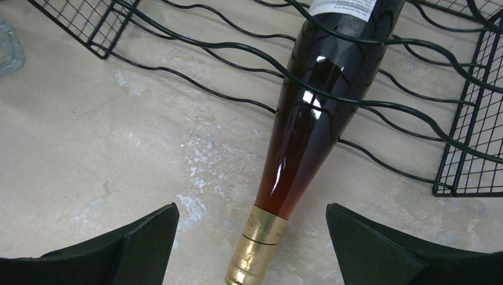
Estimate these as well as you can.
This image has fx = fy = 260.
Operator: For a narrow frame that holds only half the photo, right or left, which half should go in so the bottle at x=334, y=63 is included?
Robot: right
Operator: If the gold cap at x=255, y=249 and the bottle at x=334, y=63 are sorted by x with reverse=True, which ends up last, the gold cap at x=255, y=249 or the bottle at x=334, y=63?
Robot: the gold cap
